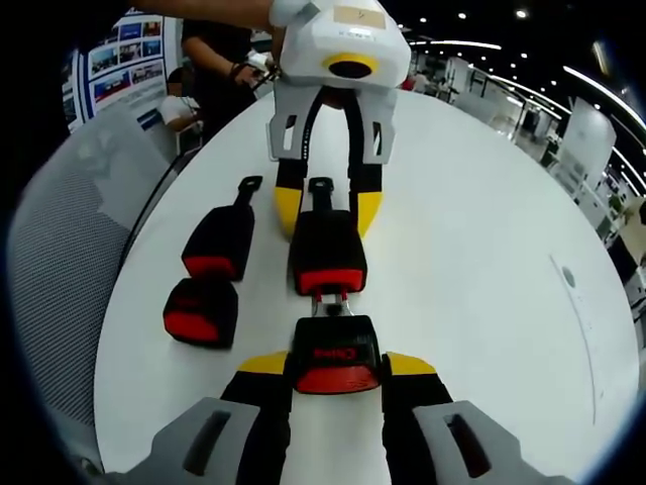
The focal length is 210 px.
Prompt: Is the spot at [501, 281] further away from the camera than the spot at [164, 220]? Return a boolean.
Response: false

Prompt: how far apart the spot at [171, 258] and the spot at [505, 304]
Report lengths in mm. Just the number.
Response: 342

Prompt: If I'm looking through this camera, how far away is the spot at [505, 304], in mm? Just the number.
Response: 153

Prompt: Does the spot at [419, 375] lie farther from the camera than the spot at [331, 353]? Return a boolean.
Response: false

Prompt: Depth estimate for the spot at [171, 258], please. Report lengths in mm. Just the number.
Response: 178

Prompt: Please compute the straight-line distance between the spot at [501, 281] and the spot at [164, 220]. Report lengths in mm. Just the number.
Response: 402

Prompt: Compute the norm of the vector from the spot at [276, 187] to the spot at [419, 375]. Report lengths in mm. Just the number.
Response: 157

